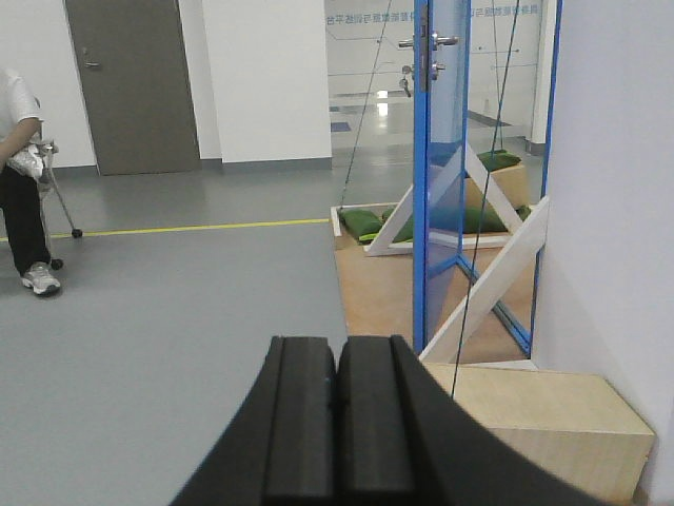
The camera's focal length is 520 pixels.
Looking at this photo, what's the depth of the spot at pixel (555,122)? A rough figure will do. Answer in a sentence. That's 1.5 m.
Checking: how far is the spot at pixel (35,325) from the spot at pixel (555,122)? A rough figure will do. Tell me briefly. About 2.2 m, straight-line.
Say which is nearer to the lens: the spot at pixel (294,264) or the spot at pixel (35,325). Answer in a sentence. The spot at pixel (35,325) is closer.
